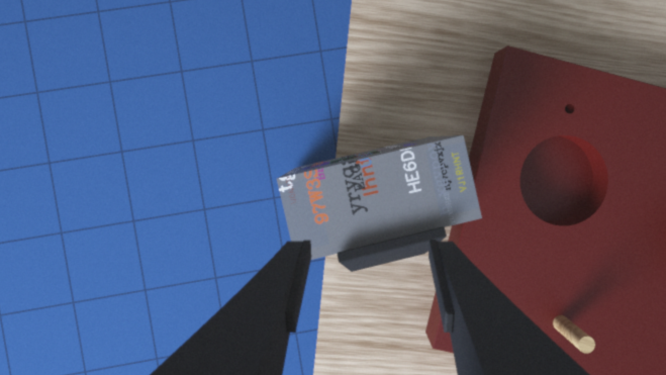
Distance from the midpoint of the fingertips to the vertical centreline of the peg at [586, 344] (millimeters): 121
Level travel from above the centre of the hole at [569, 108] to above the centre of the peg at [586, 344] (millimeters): 111
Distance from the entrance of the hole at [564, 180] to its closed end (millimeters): 15
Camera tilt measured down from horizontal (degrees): 84
